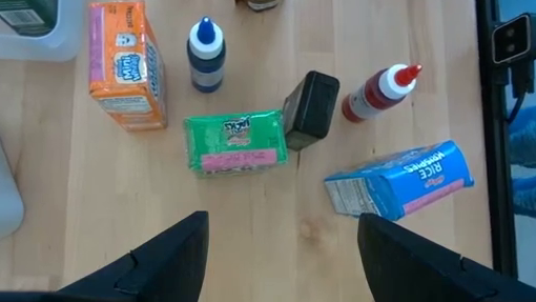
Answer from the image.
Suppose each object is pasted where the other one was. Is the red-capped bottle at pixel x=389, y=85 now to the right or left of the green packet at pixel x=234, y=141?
left
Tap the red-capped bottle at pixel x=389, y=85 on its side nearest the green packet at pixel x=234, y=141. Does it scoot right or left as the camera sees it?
right
